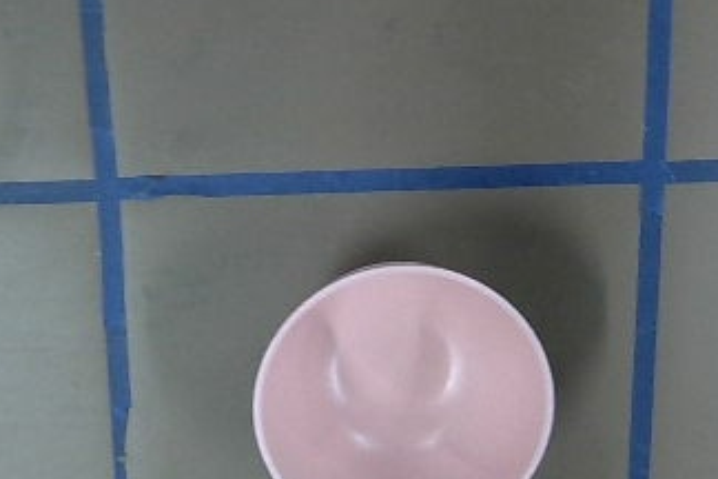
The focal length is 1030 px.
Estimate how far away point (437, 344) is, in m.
0.459
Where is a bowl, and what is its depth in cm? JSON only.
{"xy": [402, 402], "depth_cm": 46.6}
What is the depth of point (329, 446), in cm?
45.4
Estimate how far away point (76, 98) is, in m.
0.439
